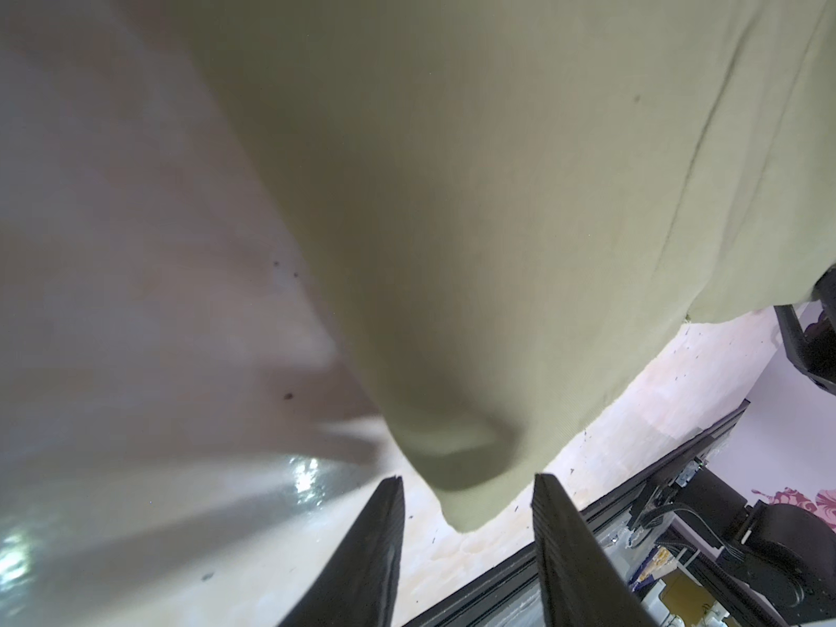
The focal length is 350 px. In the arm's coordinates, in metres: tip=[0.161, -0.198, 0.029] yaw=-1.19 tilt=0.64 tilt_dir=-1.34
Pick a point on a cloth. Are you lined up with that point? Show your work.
Cloth: pixel (542, 175)
Where the gripper would land if lowered straight down: (427, 451)
Offset right in the image ≈ 0.021 m
Offset up in the image ≈ 0.077 m
Image right, in the arm's axes = (cos(yaw), sin(yaw)) = (cos(-1.19), sin(-1.19)) = (0.372, -0.928)
Image up, in the arm's axes = (-sin(yaw), cos(yaw)) = (0.928, 0.372)
Move = offset right · image right + offset up · image up = 0.021 · (0.372, -0.928) + 0.077 · (0.928, 0.372) = (0.079, 0.009) m
Target = tip + move = (0.161, -0.198) + (0.079, 0.009) = (0.240, -0.189) m
Distance to move = √(0.079² + 0.009²) = 0.080 m
Lined up (within 0.02 m)? 0.080 ≥ 0.02, so no
